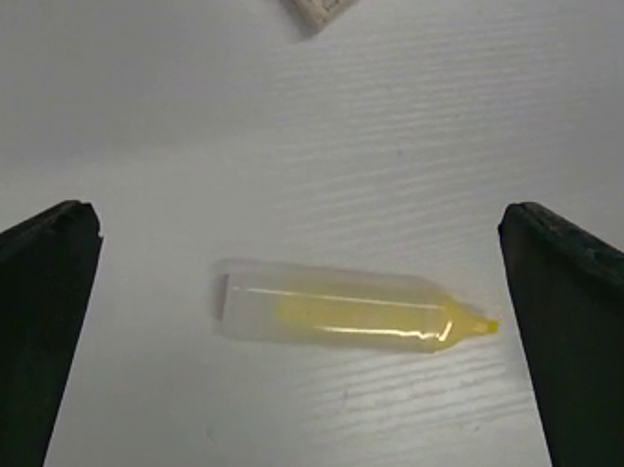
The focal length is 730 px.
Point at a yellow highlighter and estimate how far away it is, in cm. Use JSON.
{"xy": [280, 302], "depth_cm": 26.5}
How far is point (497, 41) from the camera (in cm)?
27.7
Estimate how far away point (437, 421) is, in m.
0.278
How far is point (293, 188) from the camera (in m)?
0.266
